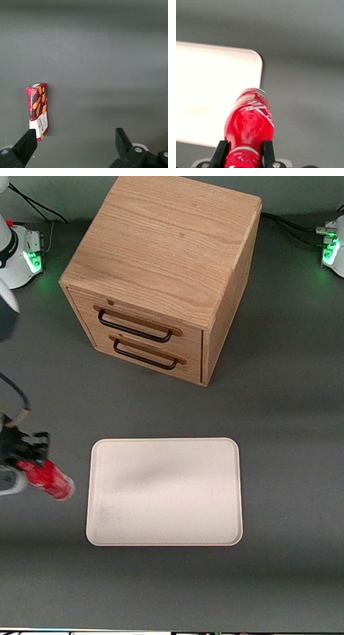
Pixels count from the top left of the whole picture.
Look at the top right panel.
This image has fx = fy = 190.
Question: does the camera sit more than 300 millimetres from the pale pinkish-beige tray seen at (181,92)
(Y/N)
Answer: Y

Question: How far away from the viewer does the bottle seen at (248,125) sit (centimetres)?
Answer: Roughly 15.0 centimetres from the viewpoint.

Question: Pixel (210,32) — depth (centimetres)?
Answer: Maybe 49.6 centimetres.

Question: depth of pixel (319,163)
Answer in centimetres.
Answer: Maybe 49.5 centimetres.

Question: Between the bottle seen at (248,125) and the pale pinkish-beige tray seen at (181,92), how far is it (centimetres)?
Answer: 40.9 centimetres

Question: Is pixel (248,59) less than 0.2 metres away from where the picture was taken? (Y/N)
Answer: N

